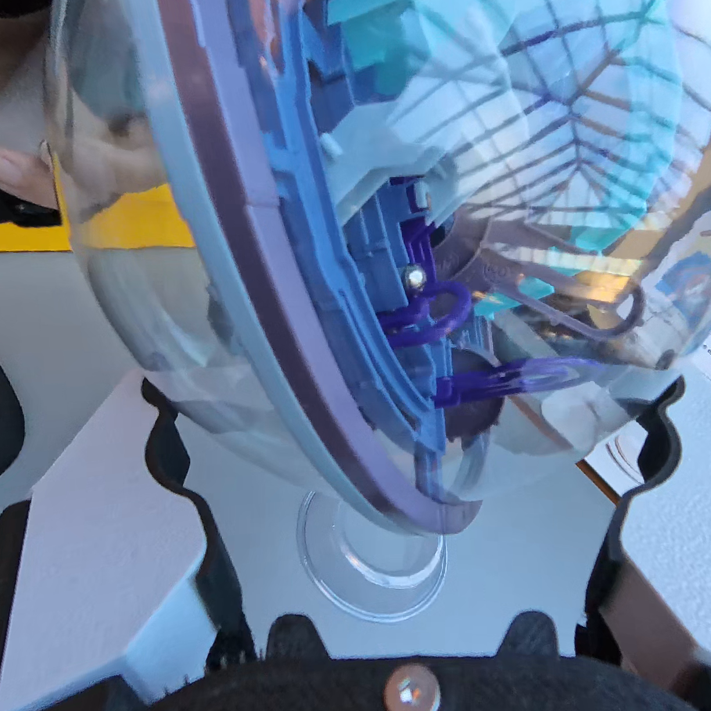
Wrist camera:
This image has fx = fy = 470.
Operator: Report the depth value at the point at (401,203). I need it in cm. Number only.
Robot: 8
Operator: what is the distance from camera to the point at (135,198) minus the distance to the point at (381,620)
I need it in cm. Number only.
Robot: -20
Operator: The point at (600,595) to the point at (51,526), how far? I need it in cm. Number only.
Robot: 9
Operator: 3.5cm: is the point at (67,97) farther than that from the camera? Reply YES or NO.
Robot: YES
